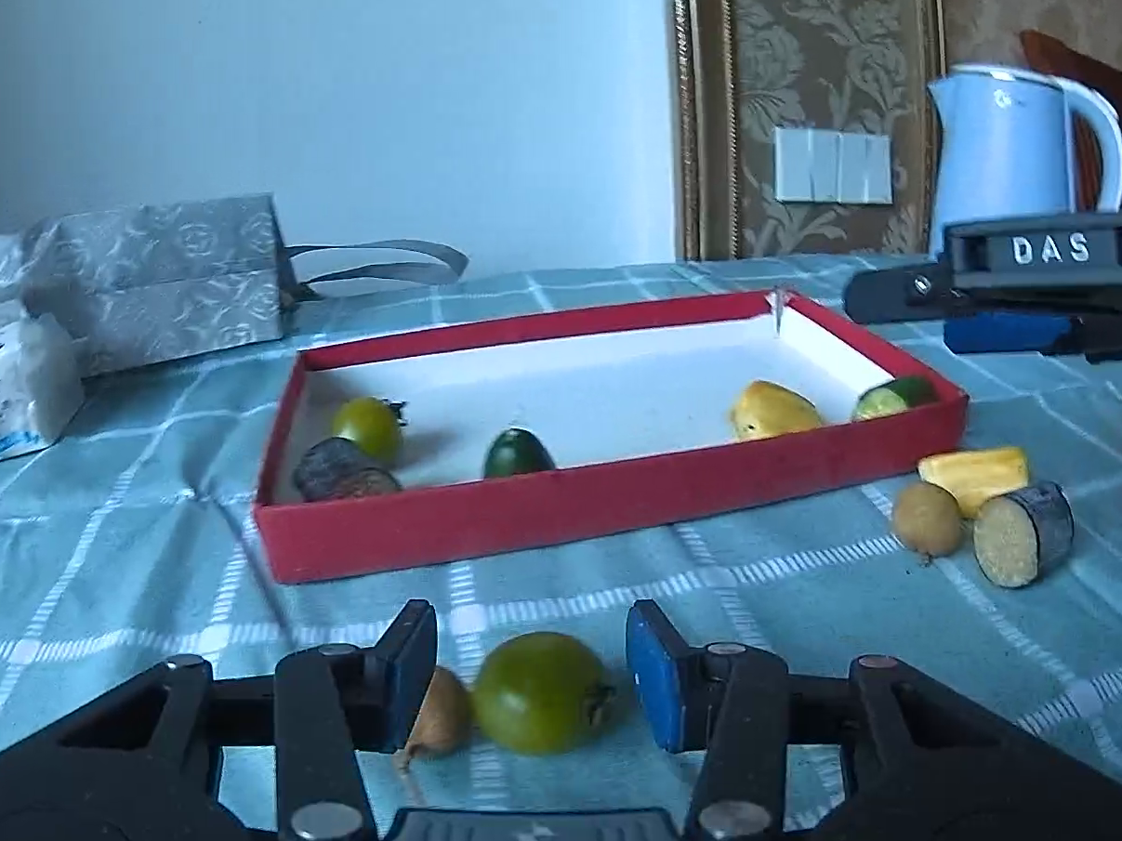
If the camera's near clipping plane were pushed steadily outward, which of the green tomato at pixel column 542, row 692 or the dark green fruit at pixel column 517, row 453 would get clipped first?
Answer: the green tomato
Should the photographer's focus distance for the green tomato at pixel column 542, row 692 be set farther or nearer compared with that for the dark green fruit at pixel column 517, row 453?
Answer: nearer
